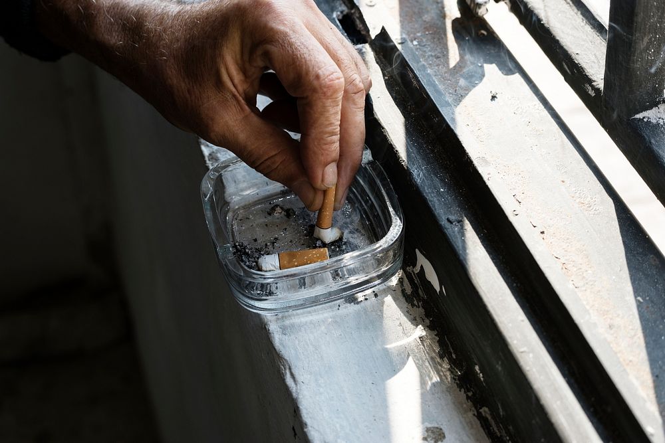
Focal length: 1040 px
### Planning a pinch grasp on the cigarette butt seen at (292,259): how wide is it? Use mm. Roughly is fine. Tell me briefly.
roughly 8 mm

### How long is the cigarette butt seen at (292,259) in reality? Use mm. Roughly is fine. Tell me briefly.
Estimated 35 mm.

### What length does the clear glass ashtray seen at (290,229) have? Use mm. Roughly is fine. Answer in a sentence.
It comes to about 103 mm.

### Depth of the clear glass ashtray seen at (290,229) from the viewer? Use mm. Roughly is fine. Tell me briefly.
Looks like 562 mm.

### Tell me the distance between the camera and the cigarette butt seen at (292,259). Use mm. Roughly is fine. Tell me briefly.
Maybe 526 mm.

